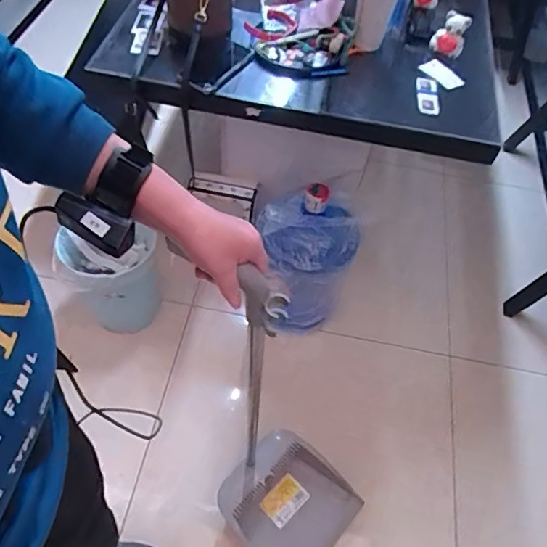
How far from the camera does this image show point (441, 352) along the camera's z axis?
1.680m

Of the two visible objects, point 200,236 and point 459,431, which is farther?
point 459,431

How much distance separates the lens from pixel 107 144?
432 millimetres

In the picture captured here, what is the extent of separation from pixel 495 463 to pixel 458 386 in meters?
0.249

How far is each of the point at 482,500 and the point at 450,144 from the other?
1.078m

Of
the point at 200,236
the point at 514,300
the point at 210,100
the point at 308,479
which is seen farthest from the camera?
the point at 514,300

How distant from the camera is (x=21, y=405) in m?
0.260

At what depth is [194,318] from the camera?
166.9cm

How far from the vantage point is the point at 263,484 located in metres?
1.188

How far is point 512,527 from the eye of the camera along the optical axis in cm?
142.8

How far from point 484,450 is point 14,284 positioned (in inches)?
63.38

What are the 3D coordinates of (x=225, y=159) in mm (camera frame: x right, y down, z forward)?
(-151, -357, 1557)

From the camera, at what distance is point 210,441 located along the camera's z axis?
58.33 inches

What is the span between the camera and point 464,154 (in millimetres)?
1001

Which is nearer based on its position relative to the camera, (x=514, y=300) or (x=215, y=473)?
(x=215, y=473)

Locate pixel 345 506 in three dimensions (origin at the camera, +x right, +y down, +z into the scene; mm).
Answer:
(181, 583, 1249)

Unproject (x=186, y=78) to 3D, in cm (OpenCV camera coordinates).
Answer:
(-17.2, -38.7, 99.0)

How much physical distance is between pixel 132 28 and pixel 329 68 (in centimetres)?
44.9

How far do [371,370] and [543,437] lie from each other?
55.8 cm

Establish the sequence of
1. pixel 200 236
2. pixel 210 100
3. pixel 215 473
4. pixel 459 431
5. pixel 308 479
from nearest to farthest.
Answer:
pixel 200 236, pixel 210 100, pixel 308 479, pixel 215 473, pixel 459 431

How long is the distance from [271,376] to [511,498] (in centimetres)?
80.2

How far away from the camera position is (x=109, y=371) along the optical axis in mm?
1530

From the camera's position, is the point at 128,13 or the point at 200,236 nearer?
the point at 200,236
